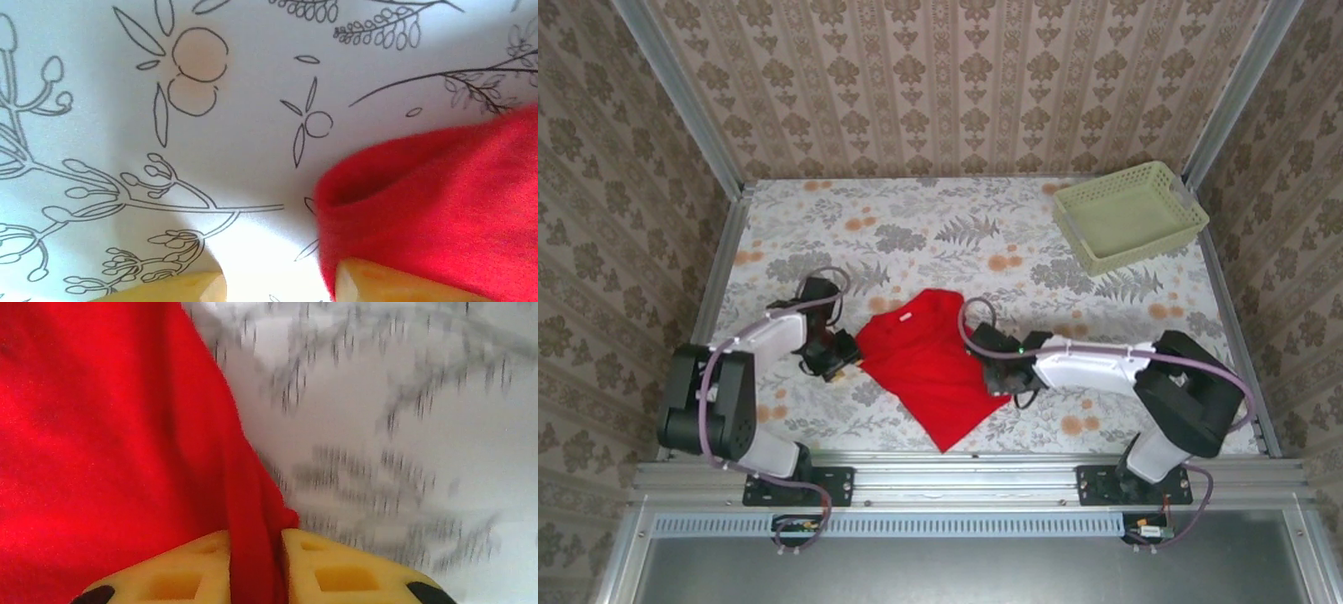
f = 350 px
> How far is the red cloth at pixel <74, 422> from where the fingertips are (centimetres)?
5.8
